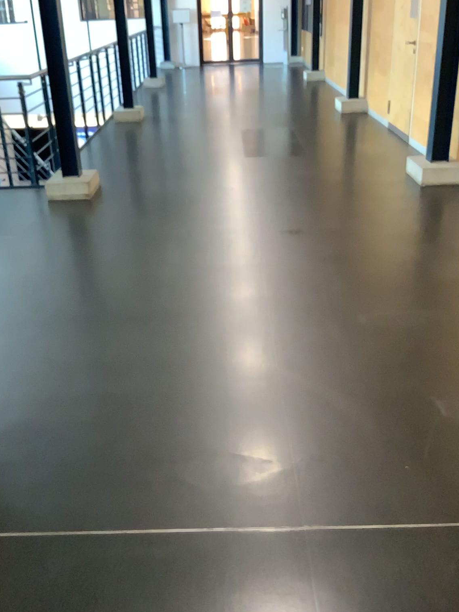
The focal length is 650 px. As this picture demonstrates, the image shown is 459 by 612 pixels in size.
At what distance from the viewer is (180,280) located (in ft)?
12.9

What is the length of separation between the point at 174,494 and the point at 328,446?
611 mm

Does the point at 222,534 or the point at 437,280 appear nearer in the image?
the point at 222,534

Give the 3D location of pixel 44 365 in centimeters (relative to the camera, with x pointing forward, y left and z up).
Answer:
(306, 88, -28)

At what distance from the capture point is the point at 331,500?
2.17 meters

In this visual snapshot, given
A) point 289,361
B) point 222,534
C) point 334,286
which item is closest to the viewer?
point 222,534

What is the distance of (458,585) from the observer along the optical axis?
1.85m

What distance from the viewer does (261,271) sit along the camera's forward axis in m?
4.03

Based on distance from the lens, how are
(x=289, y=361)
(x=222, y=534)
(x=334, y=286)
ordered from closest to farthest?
(x=222, y=534) → (x=289, y=361) → (x=334, y=286)

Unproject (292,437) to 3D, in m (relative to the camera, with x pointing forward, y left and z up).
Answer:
(2.49, -0.24, -0.50)

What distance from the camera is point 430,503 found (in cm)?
215

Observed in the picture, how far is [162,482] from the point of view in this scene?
2.27 metres

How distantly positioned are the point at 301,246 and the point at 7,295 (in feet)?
6.29

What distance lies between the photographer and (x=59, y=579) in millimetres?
1902

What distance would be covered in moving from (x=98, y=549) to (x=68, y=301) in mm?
1948

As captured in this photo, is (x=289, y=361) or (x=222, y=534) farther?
(x=289, y=361)

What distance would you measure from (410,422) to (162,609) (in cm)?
123

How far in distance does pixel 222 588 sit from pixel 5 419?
1248 mm

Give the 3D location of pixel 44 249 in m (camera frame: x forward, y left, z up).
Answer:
(4.50, 1.29, 0.39)

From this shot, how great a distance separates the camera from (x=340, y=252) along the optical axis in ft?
14.1

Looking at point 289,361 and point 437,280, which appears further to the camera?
point 437,280

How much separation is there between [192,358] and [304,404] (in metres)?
0.63

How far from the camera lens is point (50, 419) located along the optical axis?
2645mm
